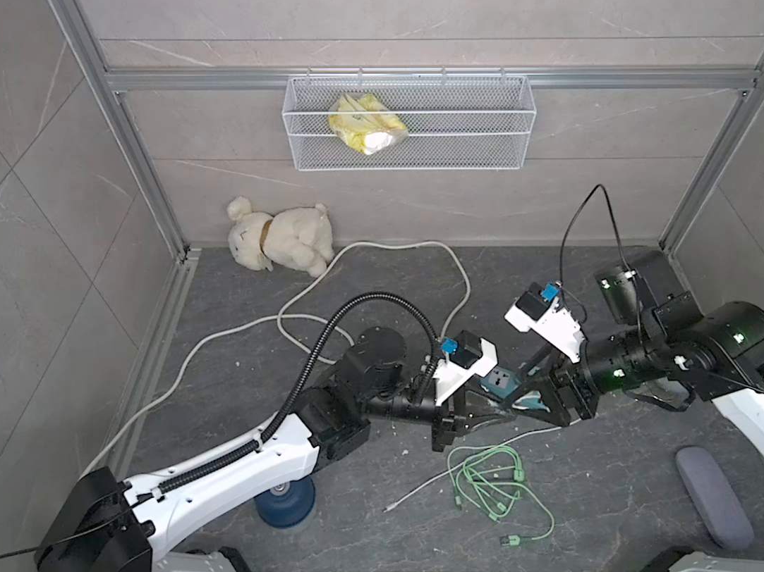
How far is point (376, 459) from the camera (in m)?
0.899
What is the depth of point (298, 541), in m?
0.820
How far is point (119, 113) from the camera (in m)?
0.975
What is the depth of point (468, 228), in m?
1.227
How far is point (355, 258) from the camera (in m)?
1.214
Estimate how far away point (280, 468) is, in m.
0.518
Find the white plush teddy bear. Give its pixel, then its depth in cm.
(298, 237), 111.2 cm
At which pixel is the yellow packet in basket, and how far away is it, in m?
(361, 119), 0.871 m
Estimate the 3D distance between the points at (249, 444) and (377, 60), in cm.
71.3
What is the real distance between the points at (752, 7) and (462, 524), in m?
0.988
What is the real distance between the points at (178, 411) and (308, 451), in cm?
54.8
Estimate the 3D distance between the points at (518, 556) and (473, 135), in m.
0.696
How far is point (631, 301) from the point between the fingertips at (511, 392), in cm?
19.2
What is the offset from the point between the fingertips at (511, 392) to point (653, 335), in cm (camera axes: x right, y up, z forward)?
10.3, 8.3, -14.7
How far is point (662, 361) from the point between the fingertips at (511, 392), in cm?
19.8
